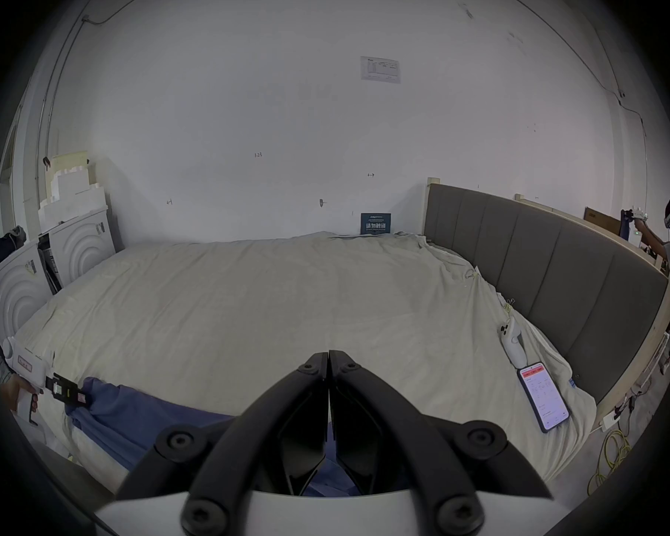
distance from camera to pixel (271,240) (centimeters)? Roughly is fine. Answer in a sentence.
From the look of it, pixel (271,240) is 108cm from the camera.
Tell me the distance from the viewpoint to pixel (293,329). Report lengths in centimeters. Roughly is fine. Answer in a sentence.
The camera depth at pixel (293,329) is 47cm.
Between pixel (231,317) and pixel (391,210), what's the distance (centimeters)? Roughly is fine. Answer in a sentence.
Going straight from pixel (231,317) to pixel (391,210) covers 101cm.
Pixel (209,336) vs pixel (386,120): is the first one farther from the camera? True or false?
False
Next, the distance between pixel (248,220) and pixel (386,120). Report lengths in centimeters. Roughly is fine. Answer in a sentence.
As the crow flies, pixel (248,220) to pixel (386,120) is 96cm.
